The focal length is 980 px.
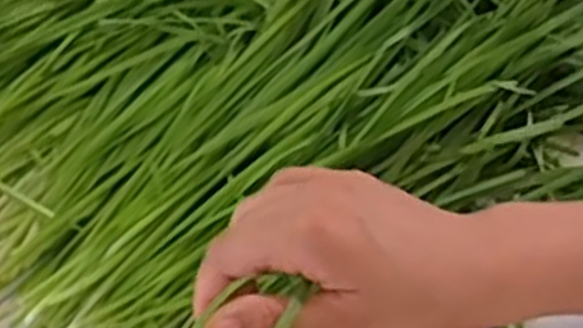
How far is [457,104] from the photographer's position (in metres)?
0.485

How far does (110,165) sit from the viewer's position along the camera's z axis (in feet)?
1.694

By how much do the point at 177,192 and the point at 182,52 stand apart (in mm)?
101

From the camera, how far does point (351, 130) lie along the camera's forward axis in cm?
49.9

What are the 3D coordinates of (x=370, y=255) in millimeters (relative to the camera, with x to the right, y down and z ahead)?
(29, 34, 363)

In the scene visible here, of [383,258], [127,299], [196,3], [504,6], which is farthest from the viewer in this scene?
[196,3]

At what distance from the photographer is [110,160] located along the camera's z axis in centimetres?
51.8

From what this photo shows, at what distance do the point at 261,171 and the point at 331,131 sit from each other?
1.63 inches

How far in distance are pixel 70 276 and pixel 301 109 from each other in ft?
0.453

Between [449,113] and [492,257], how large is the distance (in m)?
0.127

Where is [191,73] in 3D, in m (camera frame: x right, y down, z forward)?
(-0.053, -0.049, 0.540)

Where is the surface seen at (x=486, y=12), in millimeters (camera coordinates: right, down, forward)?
(105, -82, 521)

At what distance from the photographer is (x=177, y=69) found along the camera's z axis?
0.547 m

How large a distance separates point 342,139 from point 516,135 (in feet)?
0.289

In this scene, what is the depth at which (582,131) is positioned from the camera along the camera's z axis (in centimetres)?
51.2

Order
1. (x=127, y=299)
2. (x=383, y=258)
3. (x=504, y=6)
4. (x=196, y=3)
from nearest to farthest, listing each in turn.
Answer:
(x=383, y=258) → (x=127, y=299) → (x=504, y=6) → (x=196, y=3)

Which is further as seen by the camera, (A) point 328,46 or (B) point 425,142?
(A) point 328,46

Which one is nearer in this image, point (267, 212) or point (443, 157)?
point (267, 212)

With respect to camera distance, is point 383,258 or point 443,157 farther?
point 443,157

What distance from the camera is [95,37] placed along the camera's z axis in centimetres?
56.6

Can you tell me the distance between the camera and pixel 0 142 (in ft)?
1.761

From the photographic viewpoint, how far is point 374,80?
527 millimetres
